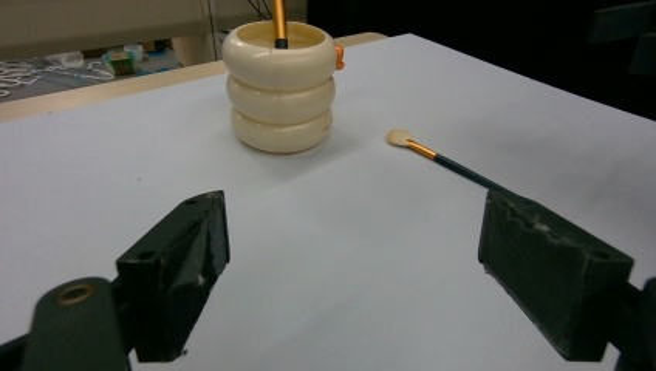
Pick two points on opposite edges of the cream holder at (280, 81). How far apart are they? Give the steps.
True size ≈ 9.7 cm
Opposite edges: (226, 87), (334, 87)
Apparent size = 334 - 226 = 108 px
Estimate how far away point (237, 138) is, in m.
0.34
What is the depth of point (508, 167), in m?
0.34
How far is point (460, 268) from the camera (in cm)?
24.0
